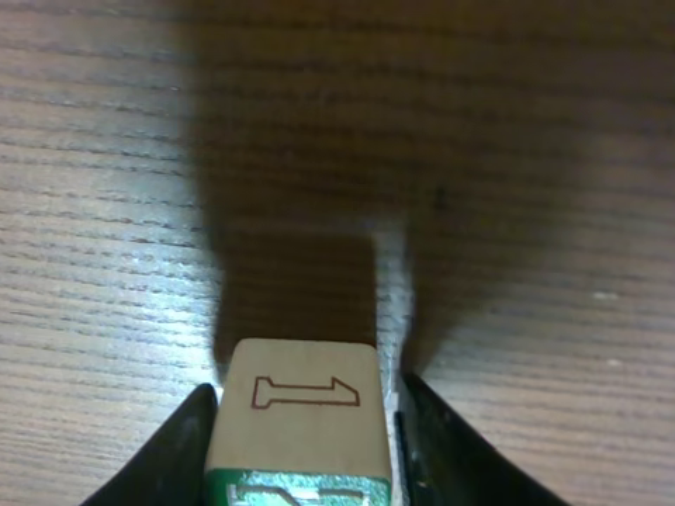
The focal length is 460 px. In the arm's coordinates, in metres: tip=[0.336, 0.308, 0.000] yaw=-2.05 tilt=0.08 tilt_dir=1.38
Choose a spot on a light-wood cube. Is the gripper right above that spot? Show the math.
Light-wood cube: at (298, 443)
Going straight down, the gripper lands at: (298, 390)
Offset right in the picture ≈ 0.002 m
Offset up in the picture ≈ 0.010 m (as if seen from straight overhead; perspective puts the point's pixel below the landing spot)
Picture right, in the arm's axes = (cos(yaw), sin(yaw)) = (cos(-2.05), sin(-2.05)) = (-0.461, -0.887)
Picture up, in the arm's axes = (-sin(yaw), cos(yaw)) = (0.887, -0.461)
Move = offset right × picture right + offset up × picture up = 0.002 × (-0.461, -0.887) + 0.010 × (0.887, -0.461) = (0.008, -0.006) m
New position = tip + move = (0.336, 0.308) + (0.008, -0.006) = (0.344, 0.302) m
Length of the move = √(0.008² + (-0.006)²) = 0.010 m
Lined up (within 0.02 m)? 0.010 < 0.02, so yes
